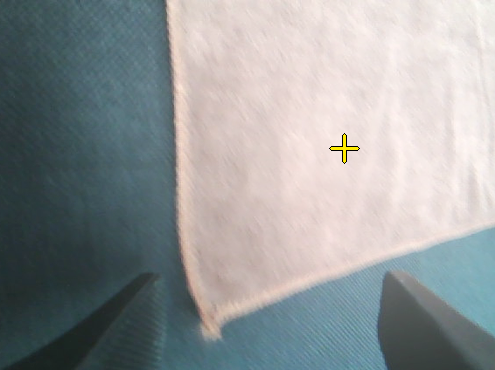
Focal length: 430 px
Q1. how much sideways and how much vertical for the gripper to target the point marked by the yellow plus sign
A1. 1.4 inches right / 0.8 inches up

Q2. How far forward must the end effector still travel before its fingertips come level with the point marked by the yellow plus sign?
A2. approx. 3.6 inches

